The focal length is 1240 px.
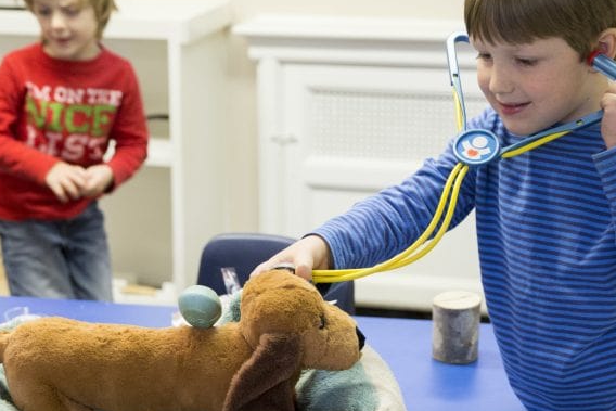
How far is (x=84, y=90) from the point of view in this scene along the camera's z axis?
97.0 inches

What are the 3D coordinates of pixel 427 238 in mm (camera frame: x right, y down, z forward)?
(133, 36, 1378)

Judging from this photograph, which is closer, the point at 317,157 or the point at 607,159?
the point at 607,159

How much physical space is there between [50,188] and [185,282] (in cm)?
77

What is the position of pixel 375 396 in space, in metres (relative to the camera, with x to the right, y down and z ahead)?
(0.07, 0.19, 1.25)

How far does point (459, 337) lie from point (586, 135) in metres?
0.38

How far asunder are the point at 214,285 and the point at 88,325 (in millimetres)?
670

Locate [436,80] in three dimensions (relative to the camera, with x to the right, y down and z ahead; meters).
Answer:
(0.32, -0.31, 3.10)

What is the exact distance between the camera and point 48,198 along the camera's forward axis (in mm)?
2465

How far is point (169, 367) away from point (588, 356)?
464 mm

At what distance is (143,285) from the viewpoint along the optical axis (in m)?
3.41

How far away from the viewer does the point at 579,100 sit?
4.37 ft

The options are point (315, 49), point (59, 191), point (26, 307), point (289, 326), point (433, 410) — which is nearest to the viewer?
point (289, 326)

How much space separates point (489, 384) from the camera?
1579 mm

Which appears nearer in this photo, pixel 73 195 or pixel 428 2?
pixel 73 195

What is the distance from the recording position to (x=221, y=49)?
330 cm

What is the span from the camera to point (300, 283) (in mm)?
1231

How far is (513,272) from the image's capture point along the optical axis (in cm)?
141

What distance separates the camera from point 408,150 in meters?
3.17

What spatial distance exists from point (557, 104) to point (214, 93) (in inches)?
80.2

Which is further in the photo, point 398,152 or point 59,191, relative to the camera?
point 398,152

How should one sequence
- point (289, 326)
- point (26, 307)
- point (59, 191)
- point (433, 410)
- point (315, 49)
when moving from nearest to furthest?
point (289, 326), point (433, 410), point (26, 307), point (59, 191), point (315, 49)

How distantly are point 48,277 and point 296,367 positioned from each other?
1356 millimetres
